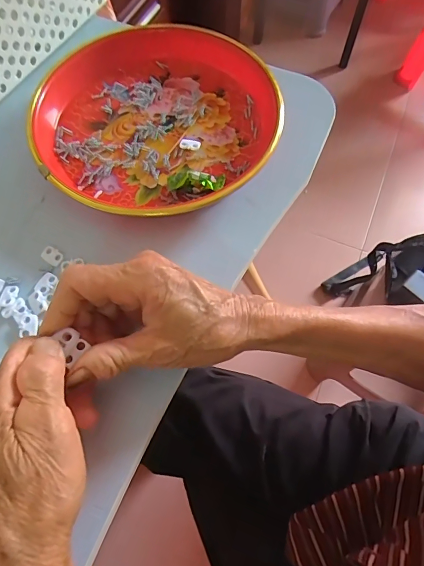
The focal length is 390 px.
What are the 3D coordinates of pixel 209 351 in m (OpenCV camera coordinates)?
(-0.002, 0.040, 0.232)

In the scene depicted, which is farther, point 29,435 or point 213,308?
point 213,308

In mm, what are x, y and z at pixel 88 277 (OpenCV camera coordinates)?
(-70, -3, 221)

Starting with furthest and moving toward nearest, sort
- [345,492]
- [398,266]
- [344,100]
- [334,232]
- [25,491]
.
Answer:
[344,100] > [334,232] > [398,266] > [345,492] > [25,491]

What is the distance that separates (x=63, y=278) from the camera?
8.82 inches

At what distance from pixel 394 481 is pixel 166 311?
0.861ft

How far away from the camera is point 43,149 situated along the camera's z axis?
0.341 meters

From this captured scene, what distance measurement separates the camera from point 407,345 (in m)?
0.271

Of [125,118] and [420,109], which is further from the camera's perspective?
[420,109]

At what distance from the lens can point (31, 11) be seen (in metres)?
0.359

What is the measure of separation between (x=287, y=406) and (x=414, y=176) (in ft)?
4.129

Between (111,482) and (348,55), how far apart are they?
1698mm

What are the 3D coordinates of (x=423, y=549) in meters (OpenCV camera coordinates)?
(0.147, 0.185, 0.271)

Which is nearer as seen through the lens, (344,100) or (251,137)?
(251,137)

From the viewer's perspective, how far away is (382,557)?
273 mm

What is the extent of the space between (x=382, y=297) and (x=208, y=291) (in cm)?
58.0

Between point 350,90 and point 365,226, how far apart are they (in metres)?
0.527

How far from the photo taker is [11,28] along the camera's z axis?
0.350 m

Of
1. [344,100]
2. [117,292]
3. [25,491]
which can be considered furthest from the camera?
[344,100]

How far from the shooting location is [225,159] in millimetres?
345

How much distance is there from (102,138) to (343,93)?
130.8 centimetres

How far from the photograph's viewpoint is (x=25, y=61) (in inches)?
14.96

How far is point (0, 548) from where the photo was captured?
16.6 centimetres
